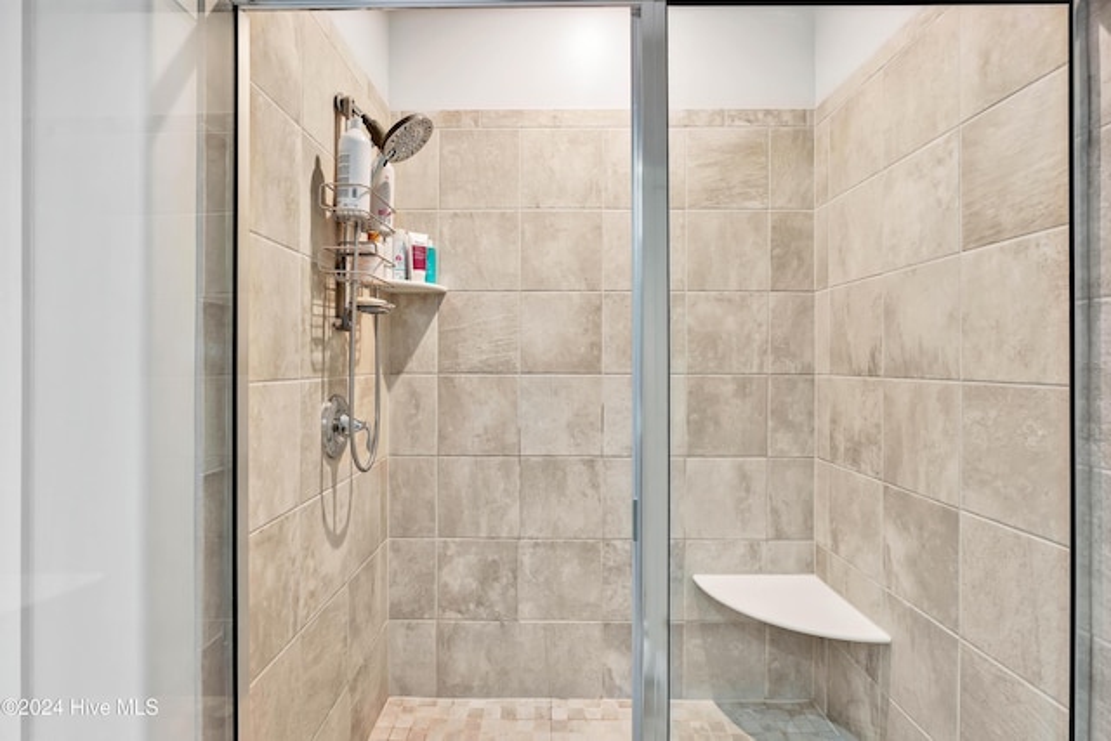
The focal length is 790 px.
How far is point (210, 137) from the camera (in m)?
1.73
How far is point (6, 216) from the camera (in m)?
1.29
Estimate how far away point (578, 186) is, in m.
3.17
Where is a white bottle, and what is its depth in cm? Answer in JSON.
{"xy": [353, 172], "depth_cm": 236.8}
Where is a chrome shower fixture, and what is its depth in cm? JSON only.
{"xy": [349, 281], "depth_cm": 248.1}
